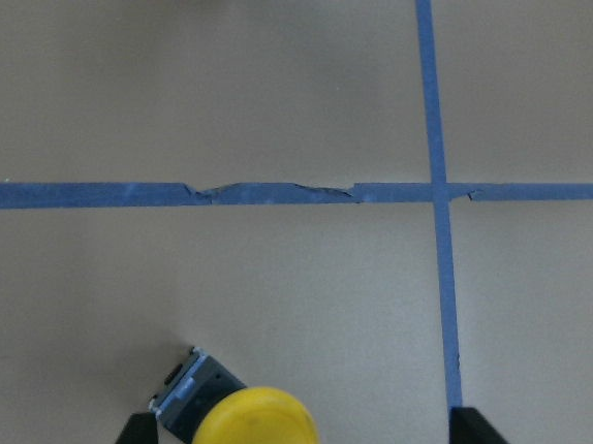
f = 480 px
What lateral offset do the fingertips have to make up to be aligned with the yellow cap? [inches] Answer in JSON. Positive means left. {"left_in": 0.6}
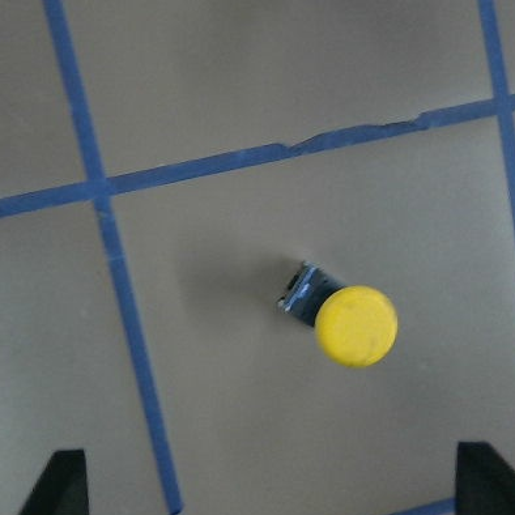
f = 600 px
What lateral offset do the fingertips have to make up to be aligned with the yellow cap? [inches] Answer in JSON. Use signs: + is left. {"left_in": -2.0}
